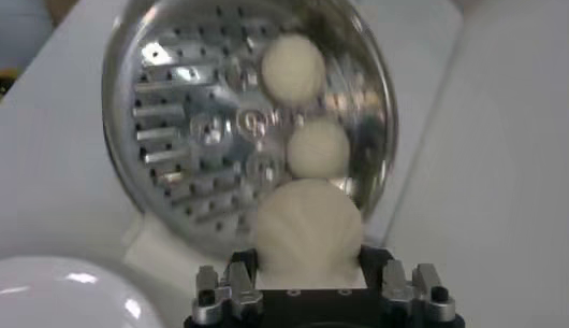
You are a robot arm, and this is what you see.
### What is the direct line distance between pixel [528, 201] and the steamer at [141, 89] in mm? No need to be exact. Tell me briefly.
About 505 millimeters, straight-line.

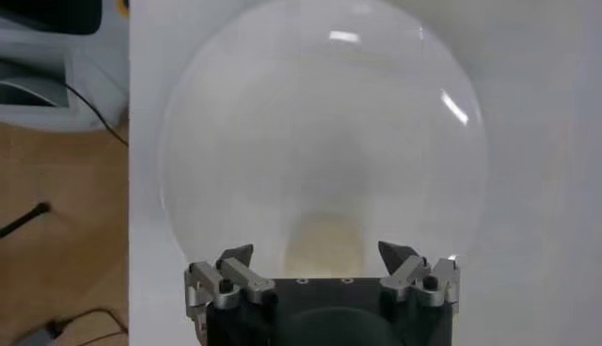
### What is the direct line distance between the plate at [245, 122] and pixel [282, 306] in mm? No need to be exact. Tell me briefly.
About 188 millimeters, straight-line.

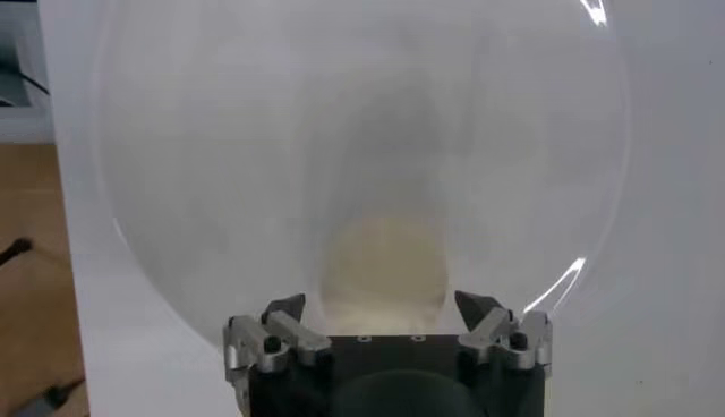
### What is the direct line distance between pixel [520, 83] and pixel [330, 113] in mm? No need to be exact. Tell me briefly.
About 125 millimeters, straight-line.

